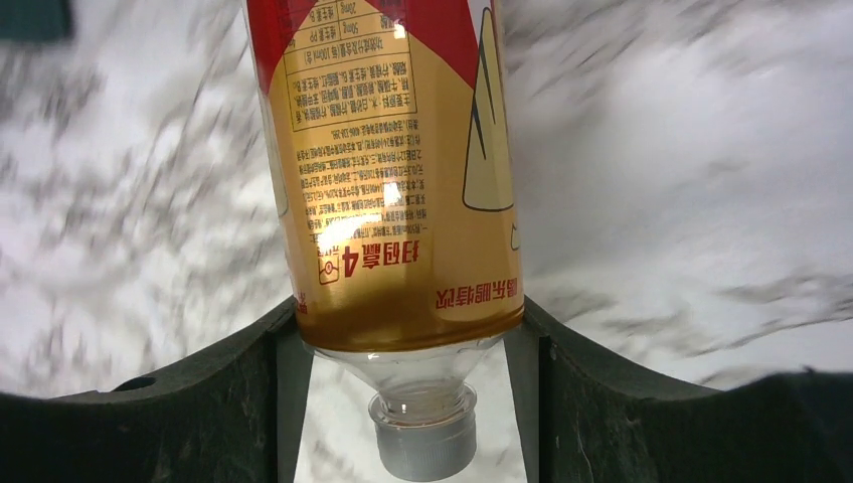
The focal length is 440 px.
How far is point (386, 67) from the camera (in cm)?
8.6
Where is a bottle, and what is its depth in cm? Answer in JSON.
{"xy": [380, 72], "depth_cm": 8.6}
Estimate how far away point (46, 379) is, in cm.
37.6
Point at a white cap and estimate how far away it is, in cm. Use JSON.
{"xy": [428, 450], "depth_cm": 10.4}
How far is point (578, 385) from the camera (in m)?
0.07
